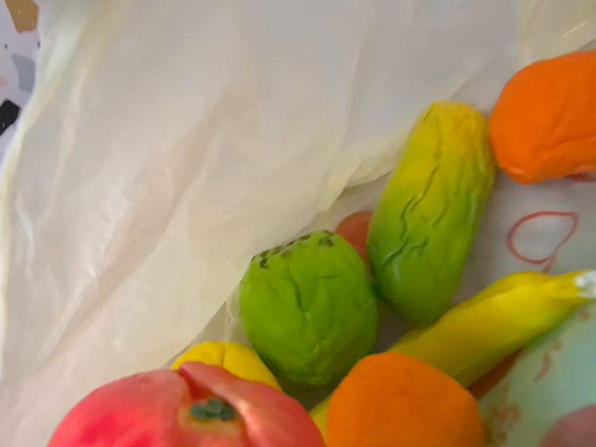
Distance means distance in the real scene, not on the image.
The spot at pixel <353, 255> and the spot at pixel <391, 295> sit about 26 millimetres from each other.
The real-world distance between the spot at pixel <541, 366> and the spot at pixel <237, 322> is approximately 132 millimetres.
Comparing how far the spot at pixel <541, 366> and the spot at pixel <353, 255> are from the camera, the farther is the spot at pixel <353, 255>.
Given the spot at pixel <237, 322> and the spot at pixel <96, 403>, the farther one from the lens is the spot at pixel <237, 322>.
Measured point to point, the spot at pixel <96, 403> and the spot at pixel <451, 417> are 146 millimetres apart.
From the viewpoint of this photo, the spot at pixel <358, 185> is 286 millimetres away.
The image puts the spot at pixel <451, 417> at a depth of 176 millimetres.
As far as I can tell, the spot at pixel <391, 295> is 225 millimetres from the camera.
